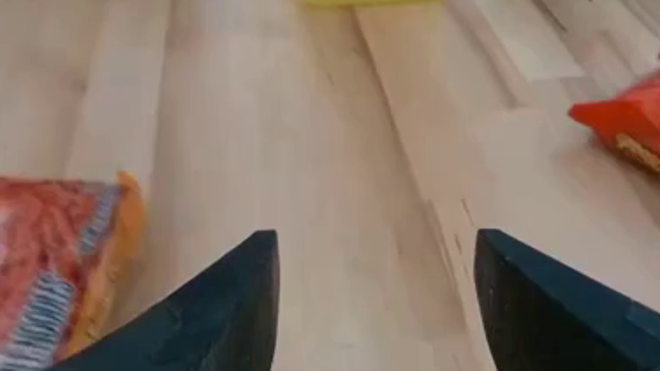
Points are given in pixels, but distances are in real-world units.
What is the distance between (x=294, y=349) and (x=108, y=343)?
17.9 centimetres

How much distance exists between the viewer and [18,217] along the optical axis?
231 mm

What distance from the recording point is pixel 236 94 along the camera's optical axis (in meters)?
0.350

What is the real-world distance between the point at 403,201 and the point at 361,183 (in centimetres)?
2.4

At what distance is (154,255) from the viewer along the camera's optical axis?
26.8 cm

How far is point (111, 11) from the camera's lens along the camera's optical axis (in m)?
0.416

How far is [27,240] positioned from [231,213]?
0.093 meters

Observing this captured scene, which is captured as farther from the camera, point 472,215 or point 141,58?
point 141,58

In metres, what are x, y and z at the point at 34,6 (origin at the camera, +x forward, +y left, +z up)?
(0.421, 0.223, 0.135)

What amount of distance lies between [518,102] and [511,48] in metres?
0.060

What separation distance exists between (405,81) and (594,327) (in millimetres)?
302

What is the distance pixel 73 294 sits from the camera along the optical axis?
218 mm

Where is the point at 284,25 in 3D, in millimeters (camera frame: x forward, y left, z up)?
(404, 33, 115)

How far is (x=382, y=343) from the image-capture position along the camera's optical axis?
23.9cm

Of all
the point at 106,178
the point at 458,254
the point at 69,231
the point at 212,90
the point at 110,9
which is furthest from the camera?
the point at 110,9

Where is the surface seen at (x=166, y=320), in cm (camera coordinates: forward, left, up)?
(7.0, 2.0, -1.6)

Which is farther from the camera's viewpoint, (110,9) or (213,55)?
(110,9)

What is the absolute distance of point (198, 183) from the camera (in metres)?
0.299

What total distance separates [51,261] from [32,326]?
2.7 centimetres

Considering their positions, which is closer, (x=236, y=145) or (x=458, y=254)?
(x=458, y=254)

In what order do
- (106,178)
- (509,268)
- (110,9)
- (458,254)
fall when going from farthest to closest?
(110,9), (106,178), (458,254), (509,268)

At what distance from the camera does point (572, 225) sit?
28.1 cm

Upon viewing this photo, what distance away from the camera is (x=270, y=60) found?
375mm
